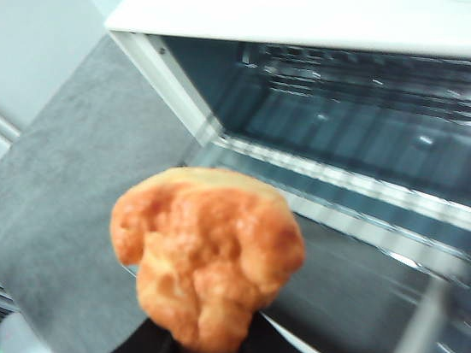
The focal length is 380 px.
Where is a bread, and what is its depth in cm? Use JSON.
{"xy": [210, 251], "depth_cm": 8.3}
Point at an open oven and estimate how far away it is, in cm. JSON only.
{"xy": [283, 17], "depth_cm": 20.7}
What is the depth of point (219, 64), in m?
0.386
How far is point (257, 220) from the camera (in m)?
0.083
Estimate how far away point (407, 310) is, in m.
0.290
